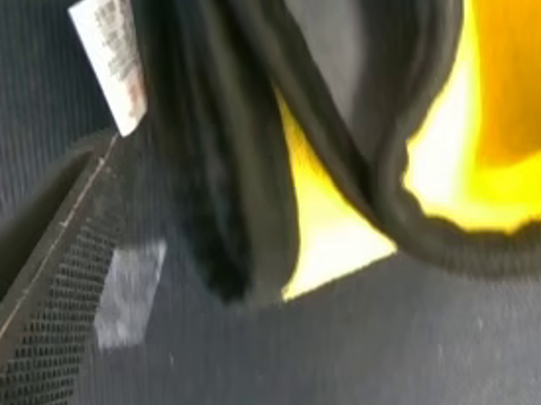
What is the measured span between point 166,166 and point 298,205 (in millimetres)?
37

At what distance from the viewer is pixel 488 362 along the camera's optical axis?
0.715ft

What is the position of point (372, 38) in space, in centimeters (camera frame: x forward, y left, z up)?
(9.6, -1.6, 2.5)

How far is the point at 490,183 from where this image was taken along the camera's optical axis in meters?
0.11

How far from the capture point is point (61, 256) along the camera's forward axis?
0.09 meters

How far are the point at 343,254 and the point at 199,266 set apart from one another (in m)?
0.04

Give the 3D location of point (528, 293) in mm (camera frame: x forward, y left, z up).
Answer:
(213, -89, -31)

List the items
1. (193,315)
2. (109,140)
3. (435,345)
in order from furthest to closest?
(435,345)
(193,315)
(109,140)

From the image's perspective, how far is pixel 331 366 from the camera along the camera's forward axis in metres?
0.18

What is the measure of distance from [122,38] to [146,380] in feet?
0.28

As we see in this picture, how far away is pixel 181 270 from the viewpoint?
15.1 centimetres

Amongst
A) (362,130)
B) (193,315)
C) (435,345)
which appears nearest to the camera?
(362,130)

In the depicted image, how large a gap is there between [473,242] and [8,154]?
0.09 metres

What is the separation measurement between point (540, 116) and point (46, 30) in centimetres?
8.9

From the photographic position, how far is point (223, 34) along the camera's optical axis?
10.4 centimetres

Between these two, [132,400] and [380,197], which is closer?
[380,197]

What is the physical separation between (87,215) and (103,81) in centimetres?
2.9

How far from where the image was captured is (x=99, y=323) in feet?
0.48

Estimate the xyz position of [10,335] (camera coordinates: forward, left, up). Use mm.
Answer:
(78, 31, -16)

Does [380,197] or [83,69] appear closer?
[380,197]

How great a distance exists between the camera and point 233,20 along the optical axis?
10.4cm

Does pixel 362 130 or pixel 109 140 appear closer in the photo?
pixel 362 130

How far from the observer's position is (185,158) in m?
0.12
